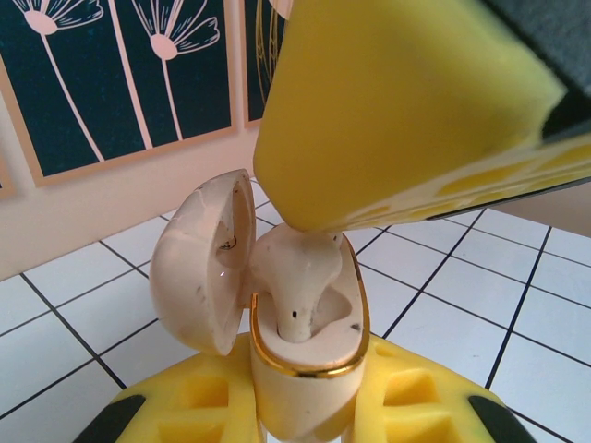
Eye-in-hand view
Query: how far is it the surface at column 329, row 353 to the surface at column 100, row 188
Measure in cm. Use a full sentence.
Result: distance from the surface at column 329, row 353 to the surface at column 100, row 188 is roughly 52.6 cm
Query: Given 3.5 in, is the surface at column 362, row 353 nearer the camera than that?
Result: Yes.
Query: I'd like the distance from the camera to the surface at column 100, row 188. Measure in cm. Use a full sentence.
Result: From the viewpoint of this photo, the surface at column 100, row 188 is 50.3 cm away.
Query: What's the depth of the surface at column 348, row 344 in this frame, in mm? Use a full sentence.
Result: The camera is separated from the surface at column 348, row 344 by 60 mm.
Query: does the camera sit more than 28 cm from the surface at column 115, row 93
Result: Yes.
